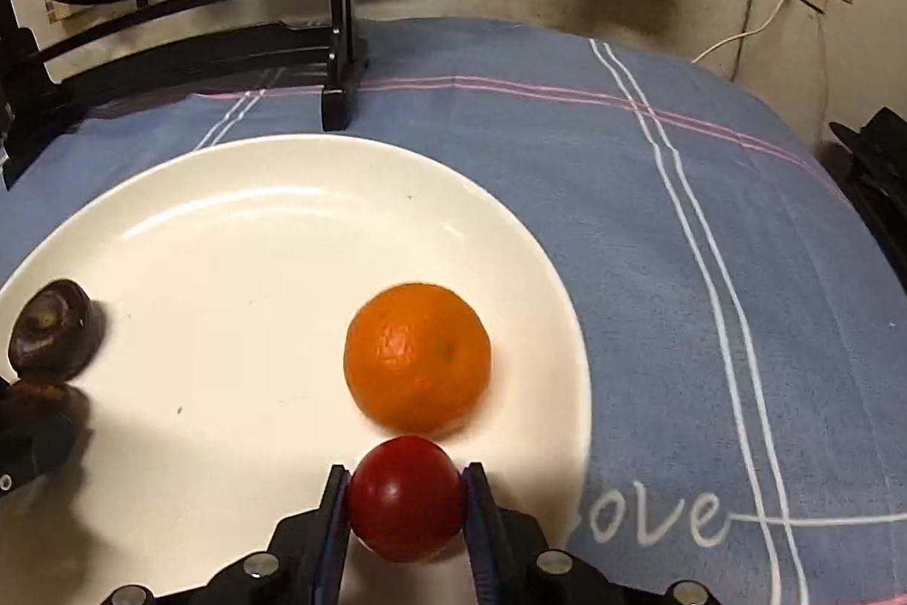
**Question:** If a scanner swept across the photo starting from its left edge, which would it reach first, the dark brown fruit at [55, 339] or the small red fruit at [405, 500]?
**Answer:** the dark brown fruit

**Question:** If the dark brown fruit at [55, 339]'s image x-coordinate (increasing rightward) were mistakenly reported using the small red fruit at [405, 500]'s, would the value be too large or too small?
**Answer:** too large

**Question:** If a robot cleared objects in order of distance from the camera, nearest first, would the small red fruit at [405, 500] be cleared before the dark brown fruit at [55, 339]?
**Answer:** yes

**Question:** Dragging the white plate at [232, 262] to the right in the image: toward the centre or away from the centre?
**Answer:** toward the centre

